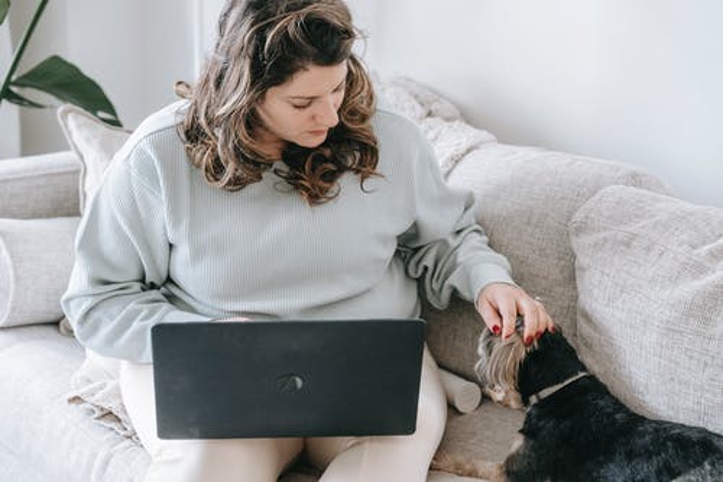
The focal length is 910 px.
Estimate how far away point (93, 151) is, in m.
2.11
